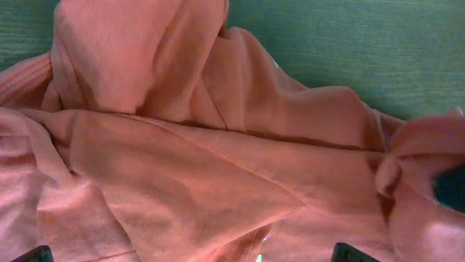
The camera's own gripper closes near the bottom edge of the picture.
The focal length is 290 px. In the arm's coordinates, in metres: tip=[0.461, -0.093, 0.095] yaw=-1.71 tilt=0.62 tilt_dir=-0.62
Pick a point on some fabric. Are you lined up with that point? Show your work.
Fabric: at (152, 155)
Spot straight below the gripper: (156, 231)
Error right in the image ≈ -0.002 m
Error up in the image ≈ 0.041 m
Image right, in the arm's axes = (cos(yaw), sin(yaw)) = (cos(-1.71), sin(-1.71)) = (-0.139, -0.990)
Image up, in the arm's axes = (-sin(yaw), cos(yaw)) = (0.990, -0.139)
Move = error right * image right + error up * image up = -0.002 * (-0.139, -0.990) + 0.041 * (0.990, -0.139) = (0.041, -0.004) m
New position = tip + move = (0.461, -0.093) + (0.041, -0.004) = (0.502, -0.097) m
Length of the move = sqrt(0.041^2 + (-0.004)^2) = 0.041 m
Lined up (within 0.02 m)? 0.041 >= 0.02, so no
